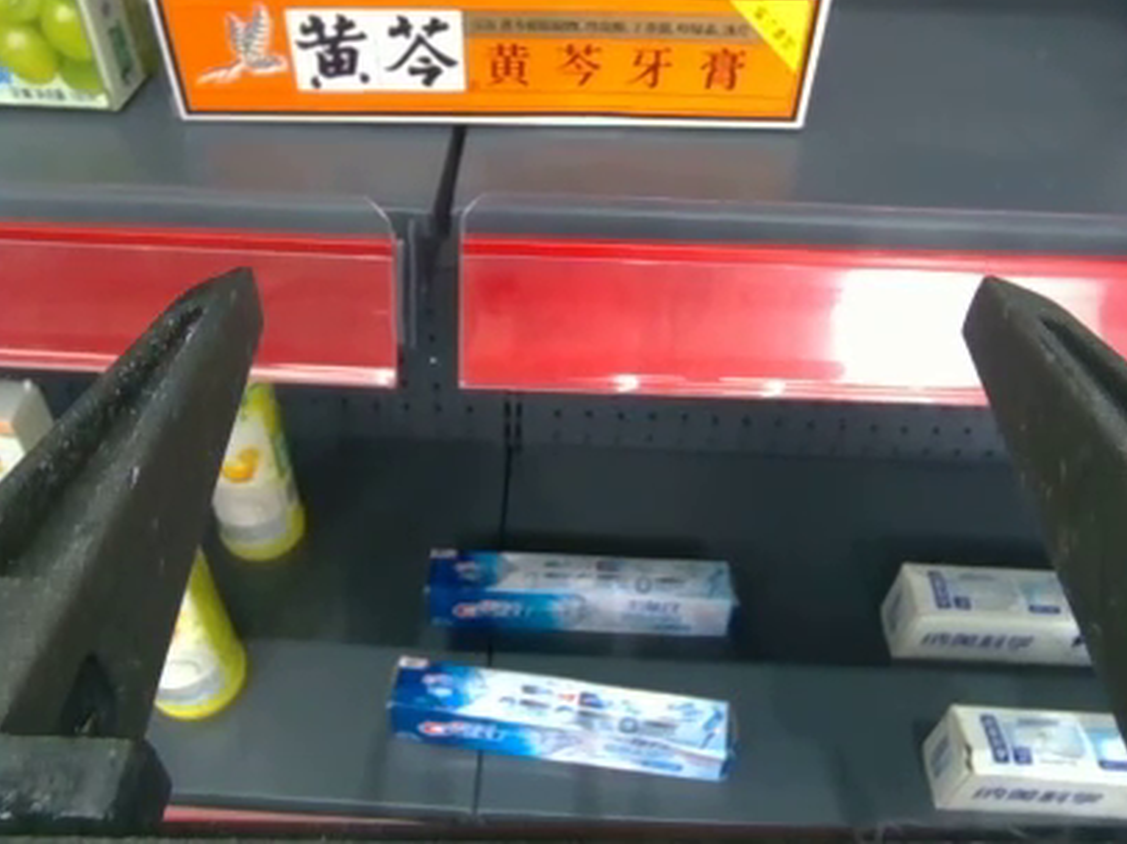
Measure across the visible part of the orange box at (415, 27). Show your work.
Physical span ≈ 18.9 cm
Edge pixels: (156, 24), (822, 33)
Apparent span = √((822 − 156)² + (33 − 24)²) = 666 px
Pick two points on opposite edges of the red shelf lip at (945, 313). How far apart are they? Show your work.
Physical span ≈ 4.1 cm
Edge pixels: (942, 400), (948, 250)
Apparent span = √((948 − 942)² + (400 − 250)²) = 150 px
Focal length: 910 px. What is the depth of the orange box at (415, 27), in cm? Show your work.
Distance from the camera = focal length × physical span ÷ apparent span = 910 × 18.9 ÷ 666 = 25.8 cm
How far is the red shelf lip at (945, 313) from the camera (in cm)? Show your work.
Distance from the camera = focal length × physical span ÷ apparent span = 910 × 4.1 ÷ 150 = 24.9 cm
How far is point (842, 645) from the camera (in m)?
0.624
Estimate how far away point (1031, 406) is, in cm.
11.1
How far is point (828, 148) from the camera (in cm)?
26.8
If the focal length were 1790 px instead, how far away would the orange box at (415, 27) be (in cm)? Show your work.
Distance from the camera = focal length × physical span ÷ apparent span = 1790 × 18.9 ÷ 666 = 50.8 cm
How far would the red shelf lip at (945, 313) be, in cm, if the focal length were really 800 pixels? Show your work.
Distance from the camera = focal length × physical span ÷ apparent span = 800 × 4.1 ÷ 150 = 21.9 cm
